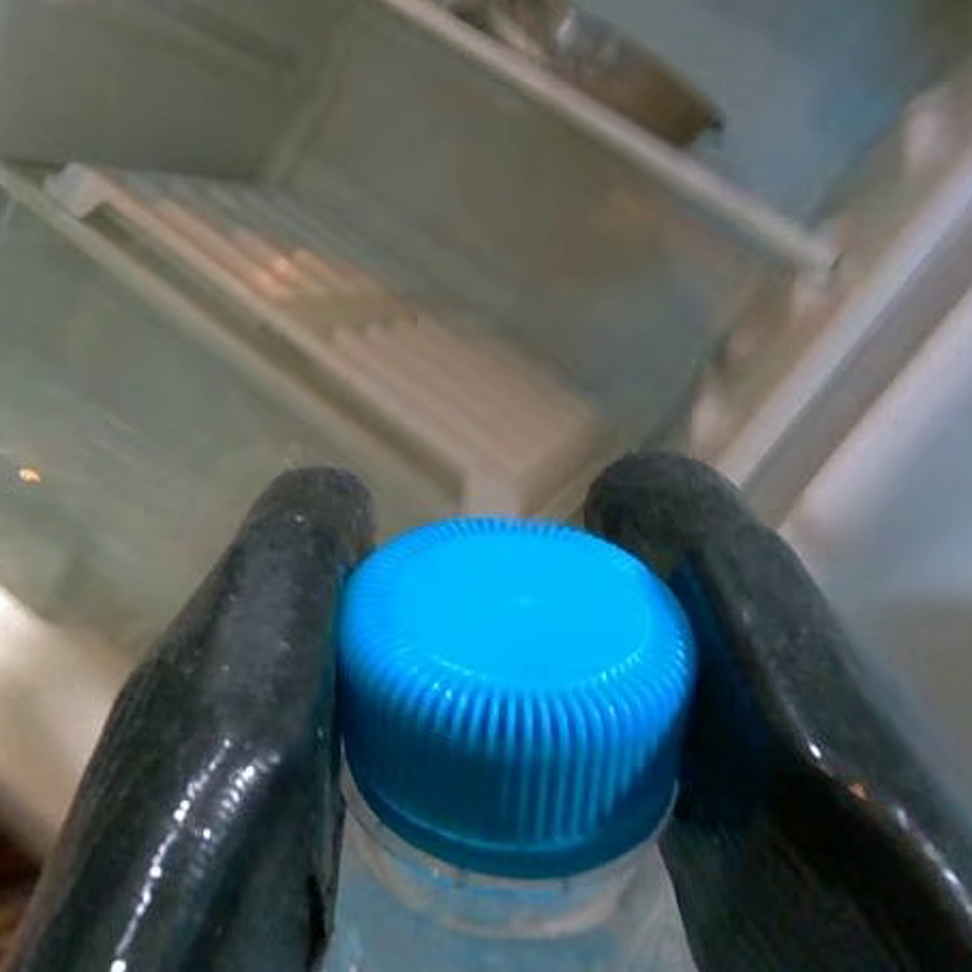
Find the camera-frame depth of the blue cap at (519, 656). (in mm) ~66 millimetres
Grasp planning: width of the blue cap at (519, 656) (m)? ~0.03 metres
